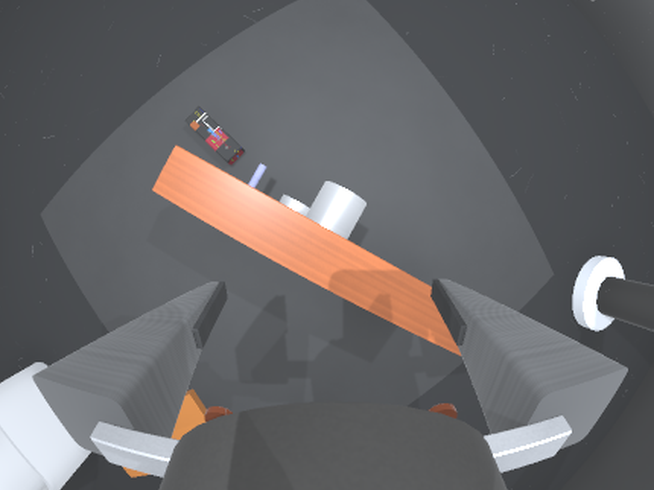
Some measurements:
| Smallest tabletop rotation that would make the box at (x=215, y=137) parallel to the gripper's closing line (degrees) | 44° |
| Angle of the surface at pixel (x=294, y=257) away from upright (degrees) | 90° |
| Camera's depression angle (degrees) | 84° |
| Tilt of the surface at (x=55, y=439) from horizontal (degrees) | 90° |
